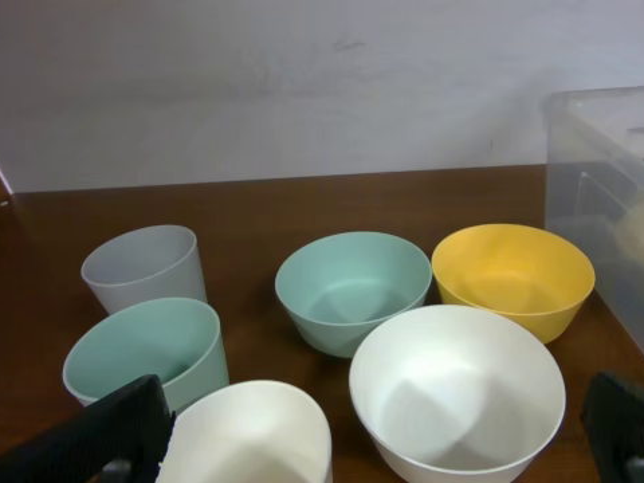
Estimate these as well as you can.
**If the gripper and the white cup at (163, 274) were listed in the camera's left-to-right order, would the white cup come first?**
yes

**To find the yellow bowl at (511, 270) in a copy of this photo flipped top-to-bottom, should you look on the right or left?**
right

